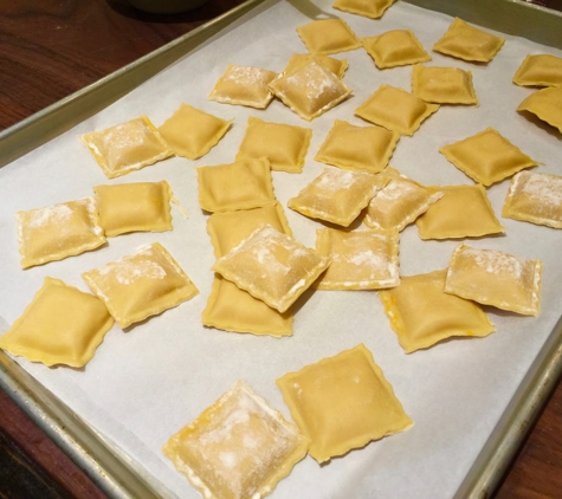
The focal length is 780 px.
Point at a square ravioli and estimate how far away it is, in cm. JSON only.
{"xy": [342, 403], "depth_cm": 40.4}
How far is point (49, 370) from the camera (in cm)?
41.9
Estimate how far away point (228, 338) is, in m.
0.436
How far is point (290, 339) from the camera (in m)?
0.436
